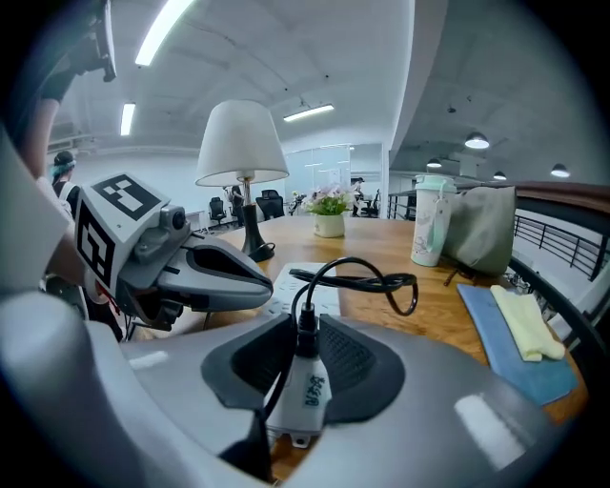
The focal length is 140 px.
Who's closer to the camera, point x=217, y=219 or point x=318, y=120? point x=318, y=120
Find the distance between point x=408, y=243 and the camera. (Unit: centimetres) 40.0 centimeters
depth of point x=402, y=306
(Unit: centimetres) 17.2 centimeters
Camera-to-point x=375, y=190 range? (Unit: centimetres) 414.0 centimeters
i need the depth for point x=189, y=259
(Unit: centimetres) 11.0 centimeters
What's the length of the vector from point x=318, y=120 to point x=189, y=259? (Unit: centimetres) 483.0 centimeters
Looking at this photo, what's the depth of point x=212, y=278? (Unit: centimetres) 11.0 centimeters
